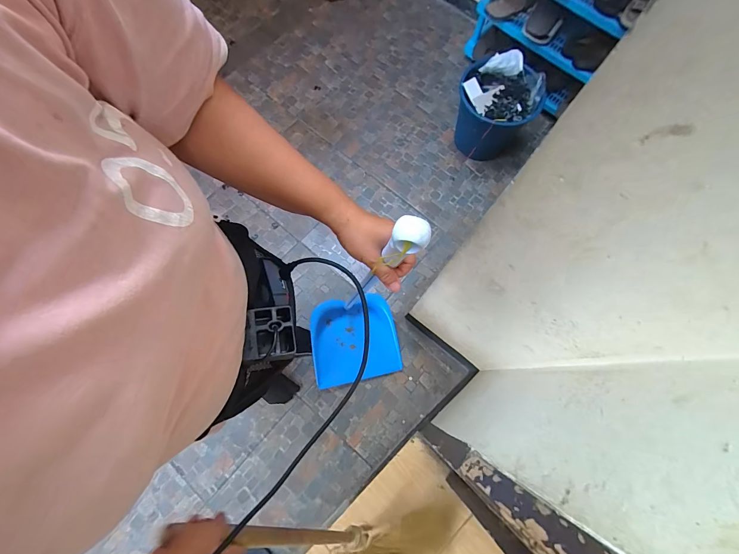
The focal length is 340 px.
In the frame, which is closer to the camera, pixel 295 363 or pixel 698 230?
pixel 698 230

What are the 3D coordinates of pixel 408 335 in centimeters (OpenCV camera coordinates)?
(13.5, 20.3, 116.0)

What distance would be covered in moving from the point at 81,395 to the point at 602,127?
0.383 m

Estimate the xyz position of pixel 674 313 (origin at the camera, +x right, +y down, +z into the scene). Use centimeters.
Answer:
(31.6, 3.7, 34.7)

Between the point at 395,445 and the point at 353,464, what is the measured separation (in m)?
0.142

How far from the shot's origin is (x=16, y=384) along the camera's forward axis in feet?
0.473

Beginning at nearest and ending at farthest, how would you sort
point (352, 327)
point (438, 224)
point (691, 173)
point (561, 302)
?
point (691, 173), point (561, 302), point (352, 327), point (438, 224)

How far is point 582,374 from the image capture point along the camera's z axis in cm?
54.0

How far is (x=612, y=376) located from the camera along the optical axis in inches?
18.43

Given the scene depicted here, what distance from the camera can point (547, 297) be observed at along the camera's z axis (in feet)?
1.603

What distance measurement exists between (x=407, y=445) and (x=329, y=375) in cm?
31.6

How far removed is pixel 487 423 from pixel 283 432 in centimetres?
67.3

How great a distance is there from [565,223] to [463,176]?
1.049 metres

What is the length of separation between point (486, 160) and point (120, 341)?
141.0cm

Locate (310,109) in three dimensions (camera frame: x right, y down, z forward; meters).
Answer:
(-0.240, -0.685, 1.369)

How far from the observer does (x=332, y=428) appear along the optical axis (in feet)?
3.494

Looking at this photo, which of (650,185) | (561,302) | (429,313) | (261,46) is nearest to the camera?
(650,185)

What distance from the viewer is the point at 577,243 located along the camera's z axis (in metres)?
0.371

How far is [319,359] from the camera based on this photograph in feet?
3.528

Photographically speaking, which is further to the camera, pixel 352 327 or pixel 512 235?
pixel 352 327

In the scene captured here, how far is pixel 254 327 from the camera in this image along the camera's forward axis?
35.7cm

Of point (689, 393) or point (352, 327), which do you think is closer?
point (689, 393)

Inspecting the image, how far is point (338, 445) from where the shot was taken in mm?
1057
